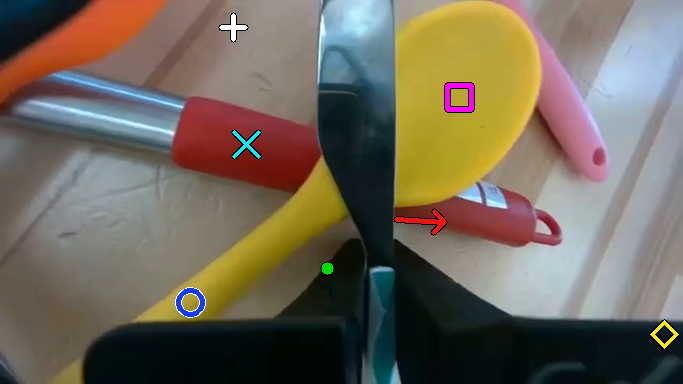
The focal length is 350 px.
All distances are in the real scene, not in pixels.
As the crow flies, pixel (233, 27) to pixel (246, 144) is 4.1 cm.
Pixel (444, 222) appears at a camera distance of 10.4 cm.
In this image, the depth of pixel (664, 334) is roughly 3.5 cm.
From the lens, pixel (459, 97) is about 8.6 cm away.
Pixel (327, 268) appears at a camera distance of 8.3 cm.
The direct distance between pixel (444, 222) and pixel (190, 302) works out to 7.1 cm.
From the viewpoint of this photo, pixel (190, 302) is 7.7 cm away.
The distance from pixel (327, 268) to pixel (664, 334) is 6.0 cm.
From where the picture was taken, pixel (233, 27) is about 10.0 cm away.
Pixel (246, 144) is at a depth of 8.3 cm.
